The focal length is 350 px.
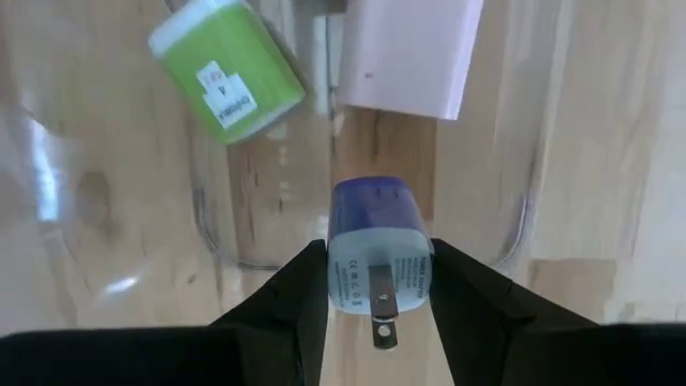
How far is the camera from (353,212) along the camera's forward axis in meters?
0.102

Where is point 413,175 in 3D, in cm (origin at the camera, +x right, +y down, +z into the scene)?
(2.7, -0.8, 14.6)

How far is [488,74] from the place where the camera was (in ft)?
0.440

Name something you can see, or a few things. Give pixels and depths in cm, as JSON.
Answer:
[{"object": "white end cap", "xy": [189, 23], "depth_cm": 9.9}]

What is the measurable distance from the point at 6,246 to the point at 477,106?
22.5 cm

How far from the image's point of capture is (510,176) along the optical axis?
14.4 centimetres

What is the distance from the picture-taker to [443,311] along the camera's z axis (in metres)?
0.090

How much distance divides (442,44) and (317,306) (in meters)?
0.077

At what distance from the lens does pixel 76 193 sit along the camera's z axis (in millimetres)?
157

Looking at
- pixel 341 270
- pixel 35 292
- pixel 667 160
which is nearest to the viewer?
pixel 341 270

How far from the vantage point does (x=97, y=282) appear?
0.168 meters

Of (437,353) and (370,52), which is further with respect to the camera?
(437,353)

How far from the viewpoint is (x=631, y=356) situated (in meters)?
0.038

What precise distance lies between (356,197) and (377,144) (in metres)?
0.043

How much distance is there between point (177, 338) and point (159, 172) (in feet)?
0.450

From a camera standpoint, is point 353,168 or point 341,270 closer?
point 341,270

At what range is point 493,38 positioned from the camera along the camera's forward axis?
0.429 ft

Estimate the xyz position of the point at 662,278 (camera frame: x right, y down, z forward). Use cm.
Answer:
(13.9, 3.7, 15.2)
